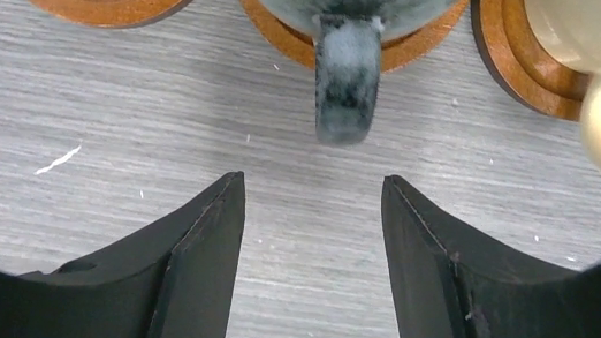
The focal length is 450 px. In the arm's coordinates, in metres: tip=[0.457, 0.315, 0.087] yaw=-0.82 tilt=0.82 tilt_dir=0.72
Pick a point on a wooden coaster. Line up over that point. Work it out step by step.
Wooden coaster: at (548, 87)
Spot straight below the gripper: (310, 159)
Gap right in the image ≈ 0.109 m
Gap up in the image ≈ 0.033 m
Image right, in the arm's axes = (cos(yaw), sin(yaw)) = (cos(-0.82), sin(-0.82)) = (0.682, -0.731)
Image up, in the arm's axes = (-sin(yaw), cos(yaw)) = (0.731, 0.682)
Move = gap right × image right + gap up × image up = 0.109 × (0.682, -0.731) + 0.033 × (0.731, 0.682) = (0.098, -0.057) m
Target = tip + move = (0.457, 0.315) + (0.098, -0.057) = (0.555, 0.258) m
Length of the move = √(0.098² + (-0.057)²) = 0.113 m
Lined up to begin with (within 0.02 m)? 0.113 ≥ 0.02, so no
